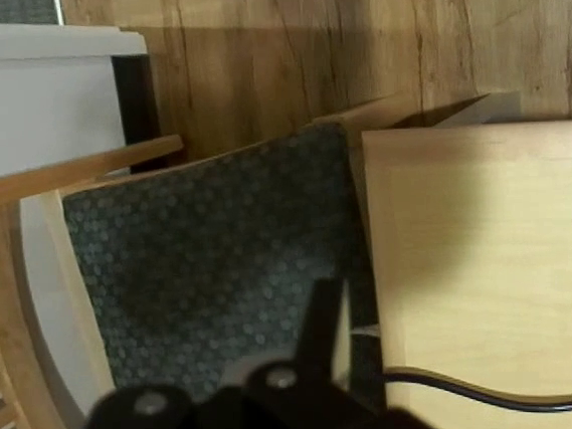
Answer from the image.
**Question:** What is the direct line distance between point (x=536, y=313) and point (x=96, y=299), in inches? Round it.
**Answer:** approximately 28 in

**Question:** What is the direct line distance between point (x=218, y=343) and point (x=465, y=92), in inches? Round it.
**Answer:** approximately 23 in

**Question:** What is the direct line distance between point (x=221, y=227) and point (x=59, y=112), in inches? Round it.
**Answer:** approximately 18 in

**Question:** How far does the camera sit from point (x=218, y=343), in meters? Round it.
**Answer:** approximately 1.04 m

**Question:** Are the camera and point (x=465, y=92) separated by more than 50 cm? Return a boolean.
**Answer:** true

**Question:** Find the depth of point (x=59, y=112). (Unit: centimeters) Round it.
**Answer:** approximately 132 cm

